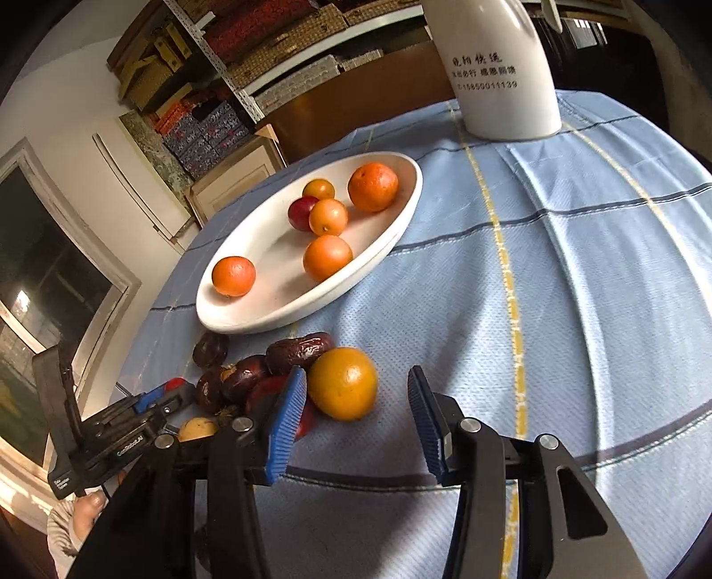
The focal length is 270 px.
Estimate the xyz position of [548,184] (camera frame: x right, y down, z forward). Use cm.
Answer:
(16.4, -10.3, 17.8)

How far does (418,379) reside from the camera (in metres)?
0.103

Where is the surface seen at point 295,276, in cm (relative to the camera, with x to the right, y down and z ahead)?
(-5.7, -2.4, 24.4)

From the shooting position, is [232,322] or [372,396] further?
[232,322]

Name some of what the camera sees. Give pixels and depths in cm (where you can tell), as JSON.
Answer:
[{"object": "white oval plate", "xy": [267, 250], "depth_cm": 31.3}, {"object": "white thermos jug", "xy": [499, 67]}, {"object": "orange fruit", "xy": [343, 384], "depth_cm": 12.5}]

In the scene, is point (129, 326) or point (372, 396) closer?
point (372, 396)

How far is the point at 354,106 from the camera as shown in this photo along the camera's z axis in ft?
2.890

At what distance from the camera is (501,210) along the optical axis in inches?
7.31

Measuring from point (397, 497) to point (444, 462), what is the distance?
6.3 cm

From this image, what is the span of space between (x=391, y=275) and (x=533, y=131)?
0.836 feet

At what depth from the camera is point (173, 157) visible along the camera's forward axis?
116.5cm

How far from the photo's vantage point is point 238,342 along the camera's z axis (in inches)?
9.23

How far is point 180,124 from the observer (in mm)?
1018

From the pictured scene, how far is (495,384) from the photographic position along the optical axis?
117 mm

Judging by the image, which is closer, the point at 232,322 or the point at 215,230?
the point at 232,322

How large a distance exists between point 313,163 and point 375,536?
548 millimetres

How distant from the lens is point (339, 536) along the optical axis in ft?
0.329

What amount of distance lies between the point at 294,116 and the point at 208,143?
1.847 ft
